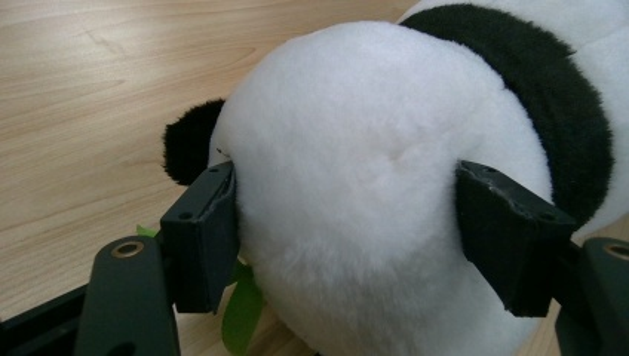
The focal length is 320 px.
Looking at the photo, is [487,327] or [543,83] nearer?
[487,327]

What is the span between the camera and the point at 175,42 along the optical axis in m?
0.228

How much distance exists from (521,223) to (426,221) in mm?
26

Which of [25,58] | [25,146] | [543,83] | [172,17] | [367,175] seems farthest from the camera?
[172,17]

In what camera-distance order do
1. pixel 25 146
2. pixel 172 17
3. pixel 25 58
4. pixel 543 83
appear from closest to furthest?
pixel 543 83 → pixel 25 146 → pixel 25 58 → pixel 172 17

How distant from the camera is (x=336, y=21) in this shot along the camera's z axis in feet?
1.026

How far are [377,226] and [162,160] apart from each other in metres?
0.133

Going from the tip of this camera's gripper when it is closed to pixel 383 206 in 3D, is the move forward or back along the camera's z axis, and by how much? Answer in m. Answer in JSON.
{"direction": "back", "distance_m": 0.024}

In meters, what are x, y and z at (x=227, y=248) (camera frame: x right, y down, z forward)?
(-0.024, 0.019, 0.088)

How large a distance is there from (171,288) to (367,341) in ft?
0.180

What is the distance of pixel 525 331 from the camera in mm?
99

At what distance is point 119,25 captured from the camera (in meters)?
0.219

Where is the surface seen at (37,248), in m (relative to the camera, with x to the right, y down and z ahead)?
(-0.116, 0.029, 0.134)

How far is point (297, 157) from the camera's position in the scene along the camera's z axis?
0.305 ft

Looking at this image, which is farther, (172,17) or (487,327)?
(172,17)

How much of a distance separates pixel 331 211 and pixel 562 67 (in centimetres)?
10.8

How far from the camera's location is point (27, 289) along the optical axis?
4.93 inches

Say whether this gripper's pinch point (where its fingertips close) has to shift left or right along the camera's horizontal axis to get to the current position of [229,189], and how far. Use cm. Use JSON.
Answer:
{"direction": "left", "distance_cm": 3.4}

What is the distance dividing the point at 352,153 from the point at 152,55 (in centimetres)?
18.7

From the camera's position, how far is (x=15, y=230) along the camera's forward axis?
13.5cm

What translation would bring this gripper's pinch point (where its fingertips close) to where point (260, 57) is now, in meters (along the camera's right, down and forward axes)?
(-0.051, -0.101, 0.134)

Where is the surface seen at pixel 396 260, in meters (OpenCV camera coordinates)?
(0.022, 0.022, 0.087)

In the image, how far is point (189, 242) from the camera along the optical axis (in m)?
0.070

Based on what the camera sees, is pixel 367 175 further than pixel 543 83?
No

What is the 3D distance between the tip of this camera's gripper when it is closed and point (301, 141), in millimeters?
30

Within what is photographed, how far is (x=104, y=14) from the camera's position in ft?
0.724

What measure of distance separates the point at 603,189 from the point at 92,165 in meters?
0.214
